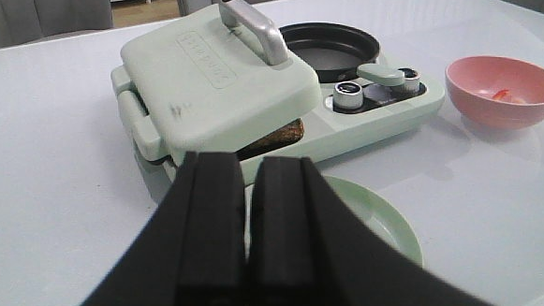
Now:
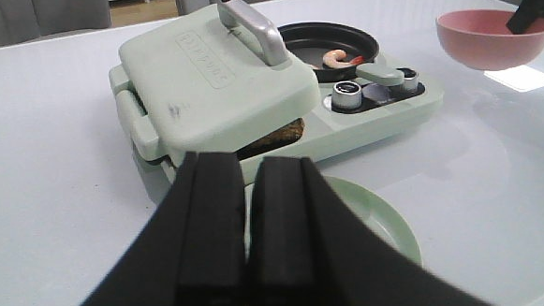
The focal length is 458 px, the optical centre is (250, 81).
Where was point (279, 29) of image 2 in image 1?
[280, 29]
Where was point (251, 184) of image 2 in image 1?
[251, 185]
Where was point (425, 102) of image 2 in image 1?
[426, 102]
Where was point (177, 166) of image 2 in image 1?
[178, 166]
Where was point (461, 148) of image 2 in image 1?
[462, 148]
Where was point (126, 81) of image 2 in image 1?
[128, 82]
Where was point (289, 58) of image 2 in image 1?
[290, 58]
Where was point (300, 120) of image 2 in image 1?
[298, 121]
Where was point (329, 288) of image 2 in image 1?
on the gripper
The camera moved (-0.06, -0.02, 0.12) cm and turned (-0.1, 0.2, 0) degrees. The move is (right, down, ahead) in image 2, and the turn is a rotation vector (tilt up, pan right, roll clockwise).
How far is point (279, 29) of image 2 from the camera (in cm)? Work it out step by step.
In image 1: (280, 29)
Lens distortion: small
With the camera's turn undone = (280, 29) rotated by (0.1, -0.2, 0) degrees = (278, 28)
Disparity in x = 278 - 279 = -1 px, too small to triangulate
Depth: about 69.7 cm
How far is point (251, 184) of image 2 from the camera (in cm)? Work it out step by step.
In image 1: (251, 185)
Lens distortion: small
With the camera's turn undone = (251, 185) rotated by (0.1, -0.2, 0) degrees = (249, 184)
Disparity in x = 249 - 251 = -2 px, too small to triangulate
Depth: about 46.5 cm
